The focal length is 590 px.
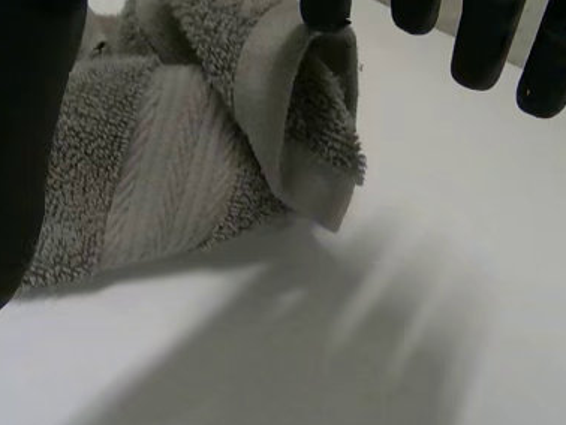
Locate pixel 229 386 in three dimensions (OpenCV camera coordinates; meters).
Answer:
(-0.016, 0.054, 0.183)

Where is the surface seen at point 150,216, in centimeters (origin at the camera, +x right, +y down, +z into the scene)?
(-4.6, 0.1, 21.0)

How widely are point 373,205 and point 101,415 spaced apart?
0.178m

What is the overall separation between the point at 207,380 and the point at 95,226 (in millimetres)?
66

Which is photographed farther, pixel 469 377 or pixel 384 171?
pixel 384 171

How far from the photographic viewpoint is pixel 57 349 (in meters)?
0.175

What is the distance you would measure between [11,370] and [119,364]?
2.9 cm

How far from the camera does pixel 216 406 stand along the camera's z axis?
6.89 inches

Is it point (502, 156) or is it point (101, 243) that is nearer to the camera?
point (101, 243)

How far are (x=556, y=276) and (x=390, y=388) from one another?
0.465 ft

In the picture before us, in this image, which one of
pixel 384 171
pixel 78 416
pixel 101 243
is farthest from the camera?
pixel 384 171

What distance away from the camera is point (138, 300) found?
0.651 ft

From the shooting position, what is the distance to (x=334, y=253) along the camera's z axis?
0.253m

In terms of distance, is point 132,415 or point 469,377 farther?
point 469,377

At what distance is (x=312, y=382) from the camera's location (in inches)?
7.59

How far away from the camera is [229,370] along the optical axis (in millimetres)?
188

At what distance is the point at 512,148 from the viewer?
428 millimetres

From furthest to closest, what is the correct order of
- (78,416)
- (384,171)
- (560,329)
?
(384,171), (560,329), (78,416)

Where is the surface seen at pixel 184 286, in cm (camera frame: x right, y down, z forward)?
(-3.5, 2.7, 21.1)

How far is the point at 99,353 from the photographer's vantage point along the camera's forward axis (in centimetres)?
17.8

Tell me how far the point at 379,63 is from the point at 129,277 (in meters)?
0.365

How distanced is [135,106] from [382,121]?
8.77 inches

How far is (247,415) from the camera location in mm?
176
